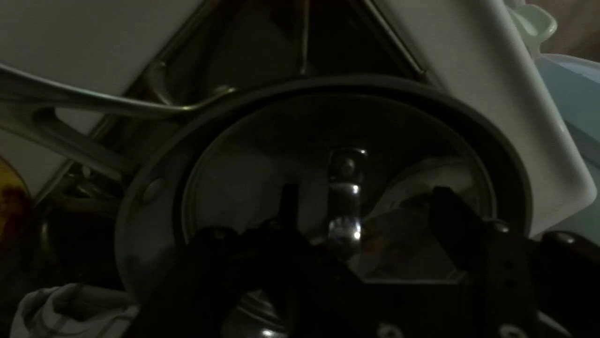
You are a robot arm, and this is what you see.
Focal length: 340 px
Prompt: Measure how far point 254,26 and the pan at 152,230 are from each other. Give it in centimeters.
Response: 12.4 cm.

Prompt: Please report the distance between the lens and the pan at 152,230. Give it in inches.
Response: 6.8 in.

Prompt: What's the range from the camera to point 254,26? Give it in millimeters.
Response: 196 mm.

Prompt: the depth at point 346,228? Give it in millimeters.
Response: 147 mm.

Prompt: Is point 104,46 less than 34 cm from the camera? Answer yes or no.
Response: Yes.

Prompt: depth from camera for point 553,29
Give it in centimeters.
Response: 24.0 cm.

